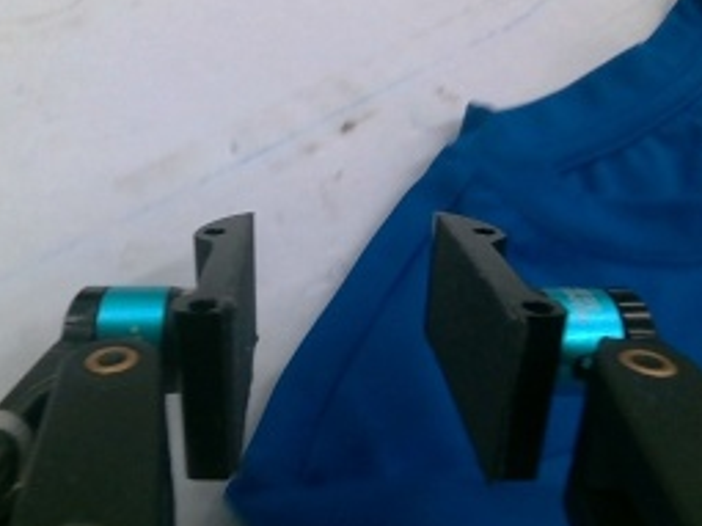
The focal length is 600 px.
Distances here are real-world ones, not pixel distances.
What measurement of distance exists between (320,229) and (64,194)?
0.185ft

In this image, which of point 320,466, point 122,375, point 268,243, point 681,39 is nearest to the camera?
point 122,375

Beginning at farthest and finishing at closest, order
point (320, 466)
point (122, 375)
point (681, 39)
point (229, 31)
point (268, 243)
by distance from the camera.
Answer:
point (681, 39) → point (229, 31) → point (268, 243) → point (320, 466) → point (122, 375)

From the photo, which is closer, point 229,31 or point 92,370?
point 92,370

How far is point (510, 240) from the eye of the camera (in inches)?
5.54

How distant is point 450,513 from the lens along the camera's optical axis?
0.357 ft

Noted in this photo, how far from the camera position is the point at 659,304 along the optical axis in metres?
0.146

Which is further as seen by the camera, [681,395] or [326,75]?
[326,75]

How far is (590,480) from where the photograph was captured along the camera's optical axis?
0.073 meters

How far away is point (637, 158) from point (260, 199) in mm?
102

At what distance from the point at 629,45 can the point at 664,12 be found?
28mm

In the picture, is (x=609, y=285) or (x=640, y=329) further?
(x=609, y=285)

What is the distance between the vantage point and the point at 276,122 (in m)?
0.147

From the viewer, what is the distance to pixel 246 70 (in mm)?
152

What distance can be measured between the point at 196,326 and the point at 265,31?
11.2cm

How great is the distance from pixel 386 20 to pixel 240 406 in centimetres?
13.1

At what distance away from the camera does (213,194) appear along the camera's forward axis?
0.132 metres

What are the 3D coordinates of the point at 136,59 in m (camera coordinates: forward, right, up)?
(0.144, -0.054, 0.051)

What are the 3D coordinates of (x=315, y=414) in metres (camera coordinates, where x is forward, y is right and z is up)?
(0.112, -0.007, -0.028)

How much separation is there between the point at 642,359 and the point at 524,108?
4.17 inches

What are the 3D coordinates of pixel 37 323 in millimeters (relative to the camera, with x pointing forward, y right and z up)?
(109, -60, -12)

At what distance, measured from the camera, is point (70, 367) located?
6.5cm

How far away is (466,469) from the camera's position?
0.115 metres
